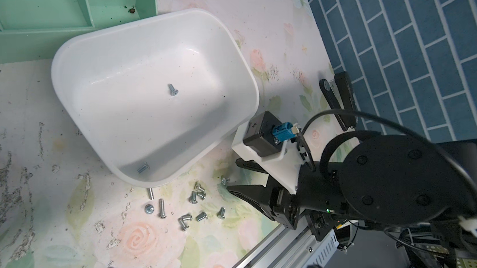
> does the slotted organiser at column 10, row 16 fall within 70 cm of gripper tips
Yes.
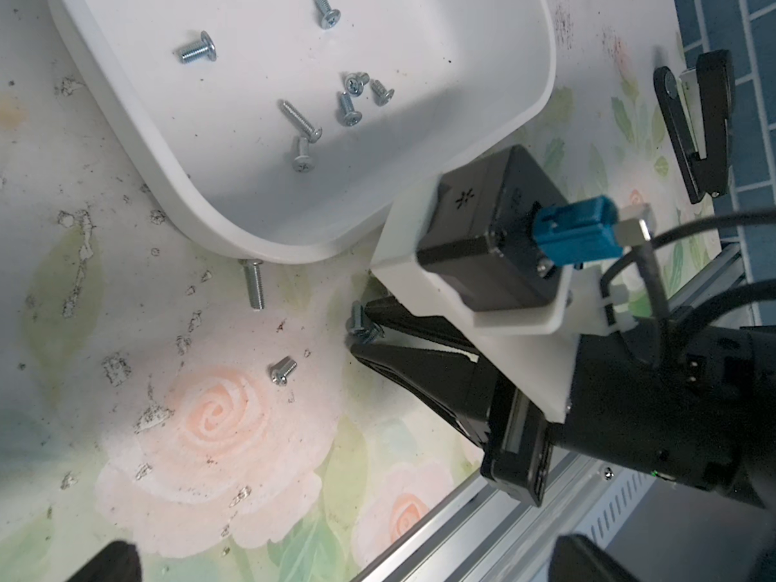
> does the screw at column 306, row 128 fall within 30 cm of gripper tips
Yes.
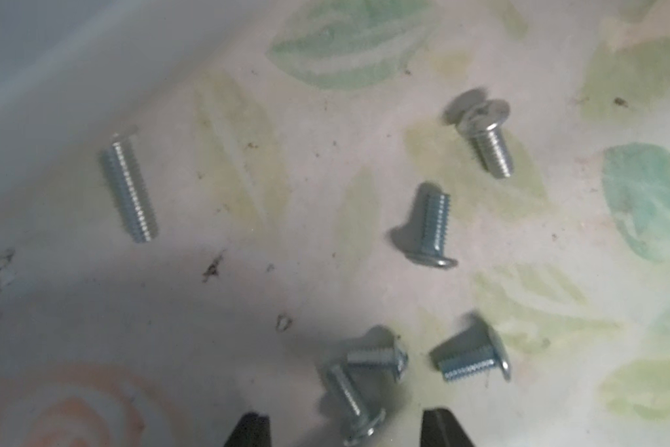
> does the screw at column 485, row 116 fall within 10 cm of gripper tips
Yes.
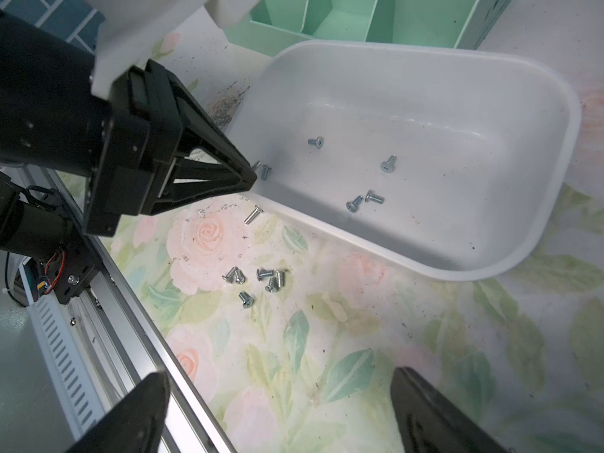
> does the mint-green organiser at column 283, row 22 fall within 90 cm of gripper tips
Yes.
